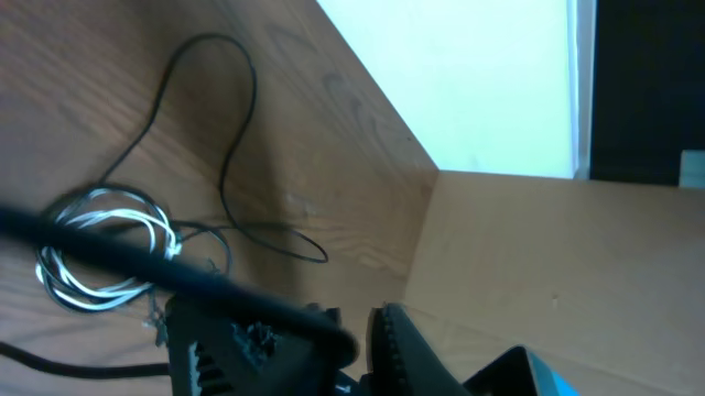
For this image, is the camera closer to the spot at pixel (647, 250) or not, when compared with the spot at pixel (442, 155)? Answer yes or no. -> yes
Is distance camera to the cardboard wall @ (529, 264) smaller than 100cm? Answer yes or no. -> yes
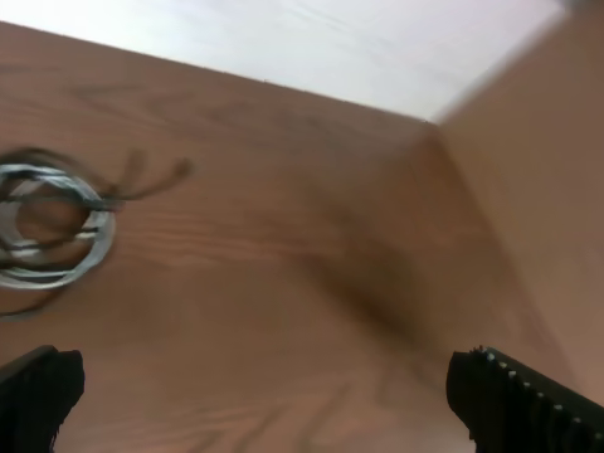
For this image, is the camera closer to the spot at pixel (534, 43) or not, when compared with the spot at pixel (190, 25)? Answer yes or no. -> no
Is distance camera to the spot at pixel (82, 191) smaller than 26cm? Answer yes or no. -> no
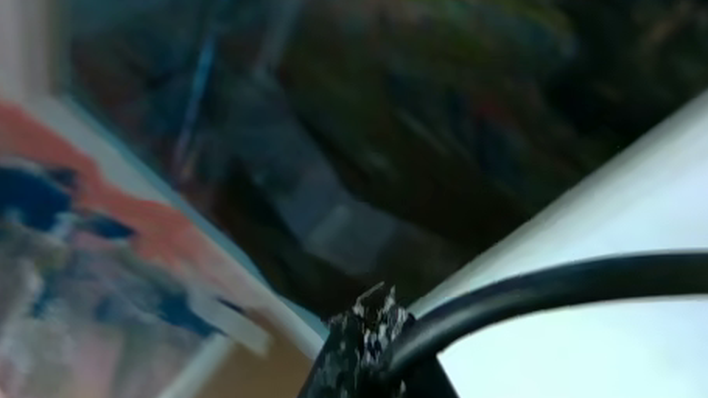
For this image, is the camera closer to the spot at pixel (371, 363) or not, when compared with the spot at pixel (400, 84)? Answer yes or no. -> yes
Is distance camera to the spot at pixel (646, 165) smaller than 22cm? Answer yes or no. -> no
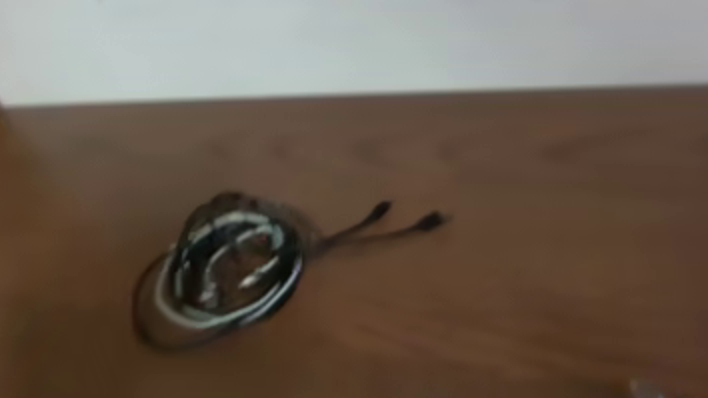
For this image, is the camera closer to the spot at pixel (445, 181) or not, when compared with the spot at pixel (197, 65)? Answer yes or no. -> yes
Is distance camera to the spot at pixel (517, 175) smaller than 30cm? Answer yes or no. -> no
